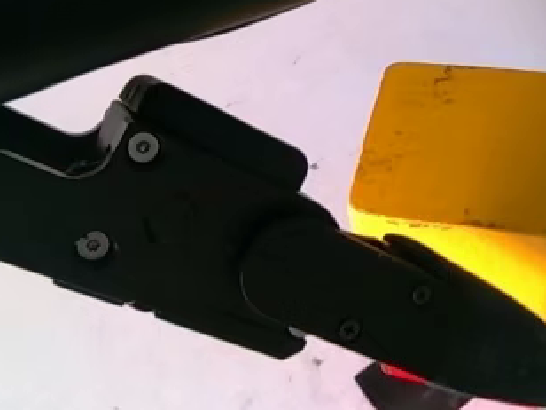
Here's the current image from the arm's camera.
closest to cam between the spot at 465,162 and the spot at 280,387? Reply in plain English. Of the spot at 465,162 and the spot at 280,387, the shallower in depth is the spot at 465,162.
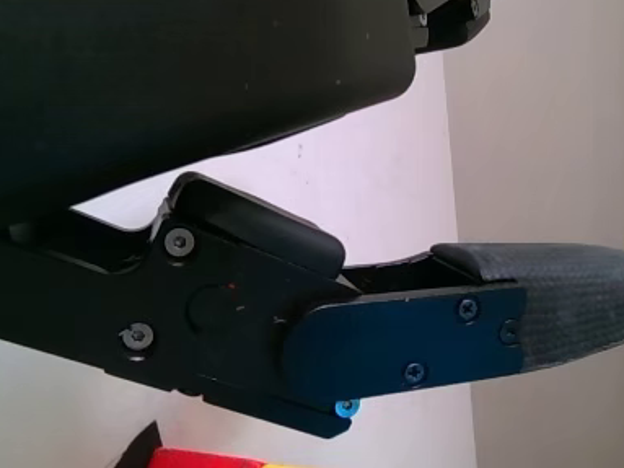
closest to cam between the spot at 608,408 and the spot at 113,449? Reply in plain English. Of the spot at 608,408 and the spot at 113,449, the shallower in depth is the spot at 113,449.
